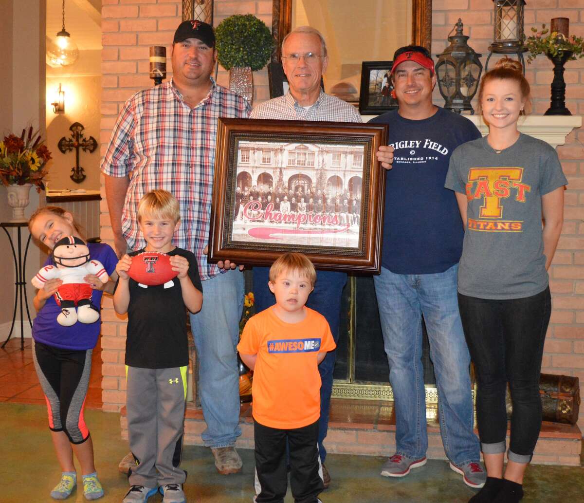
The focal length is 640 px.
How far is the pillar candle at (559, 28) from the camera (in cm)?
311.5
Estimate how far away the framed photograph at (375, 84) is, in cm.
339.6
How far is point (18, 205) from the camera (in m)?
5.441
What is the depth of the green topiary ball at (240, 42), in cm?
326.2
